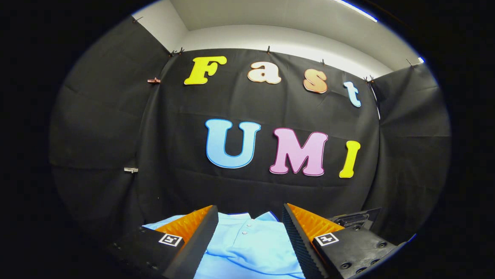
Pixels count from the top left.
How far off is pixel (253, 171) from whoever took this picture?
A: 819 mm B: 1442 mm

A: 819 mm

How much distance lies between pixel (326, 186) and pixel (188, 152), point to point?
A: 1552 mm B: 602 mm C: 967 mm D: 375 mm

C: 967 mm

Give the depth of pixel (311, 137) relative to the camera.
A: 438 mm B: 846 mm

B: 846 mm

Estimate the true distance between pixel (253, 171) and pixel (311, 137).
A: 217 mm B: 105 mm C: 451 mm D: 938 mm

C: 451 mm

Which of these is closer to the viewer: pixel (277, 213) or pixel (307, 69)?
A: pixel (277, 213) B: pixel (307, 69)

A: pixel (277, 213)

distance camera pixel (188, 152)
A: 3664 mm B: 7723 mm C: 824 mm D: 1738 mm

C: 824 mm

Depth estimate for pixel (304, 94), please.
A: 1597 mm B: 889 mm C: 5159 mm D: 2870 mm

B: 889 mm

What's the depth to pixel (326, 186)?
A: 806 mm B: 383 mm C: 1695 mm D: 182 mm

A: 806 mm

